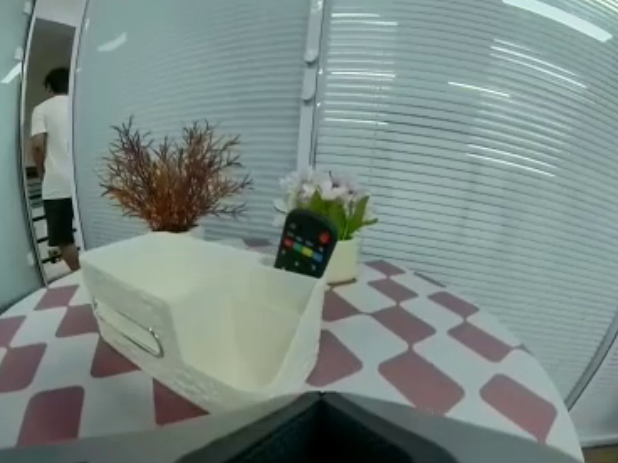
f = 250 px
the box located at [209, 316] → the black remote control located at [304, 240] length (cm) ... 9.8
the black remote control aperture needed (cm) ... 4.7
